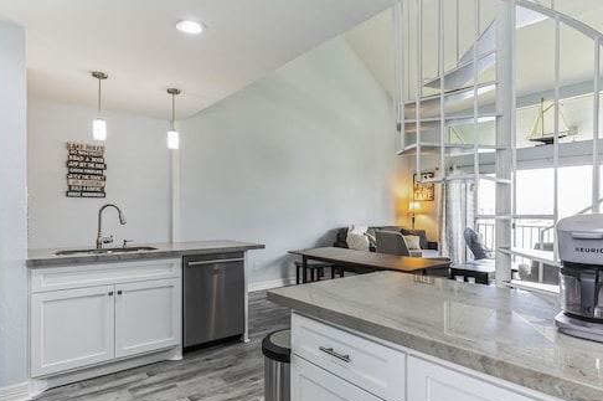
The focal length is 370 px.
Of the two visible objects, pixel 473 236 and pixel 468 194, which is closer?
pixel 473 236

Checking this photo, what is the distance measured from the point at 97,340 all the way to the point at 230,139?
139 inches

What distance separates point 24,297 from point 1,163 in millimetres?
875

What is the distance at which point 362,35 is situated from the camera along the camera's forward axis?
23.9ft

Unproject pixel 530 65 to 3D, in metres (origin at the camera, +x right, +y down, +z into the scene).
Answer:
(3.75, -2.21, 6.36)

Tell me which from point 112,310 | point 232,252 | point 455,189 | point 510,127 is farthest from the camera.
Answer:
point 455,189

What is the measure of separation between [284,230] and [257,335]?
8.75 feet

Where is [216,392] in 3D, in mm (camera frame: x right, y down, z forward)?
(-592, 1337, 2495)

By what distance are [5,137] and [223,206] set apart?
3.28m

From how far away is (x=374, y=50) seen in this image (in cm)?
746

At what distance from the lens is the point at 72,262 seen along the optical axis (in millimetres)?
2531

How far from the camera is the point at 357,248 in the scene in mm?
6369

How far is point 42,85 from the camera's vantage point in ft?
11.2

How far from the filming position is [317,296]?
1493 millimetres

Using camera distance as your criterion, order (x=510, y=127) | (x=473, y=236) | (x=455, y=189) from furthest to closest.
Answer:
(x=455, y=189) > (x=473, y=236) > (x=510, y=127)

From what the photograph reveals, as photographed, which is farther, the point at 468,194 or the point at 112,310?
the point at 468,194

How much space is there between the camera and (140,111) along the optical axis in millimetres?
4382

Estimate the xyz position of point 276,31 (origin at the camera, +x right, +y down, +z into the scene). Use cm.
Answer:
(-17, -111, 249)

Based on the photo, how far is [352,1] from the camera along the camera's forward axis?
2.17 meters

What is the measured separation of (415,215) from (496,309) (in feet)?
24.2

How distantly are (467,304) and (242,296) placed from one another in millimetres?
2424

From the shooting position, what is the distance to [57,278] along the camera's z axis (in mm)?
2488

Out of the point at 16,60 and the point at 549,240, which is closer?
the point at 16,60
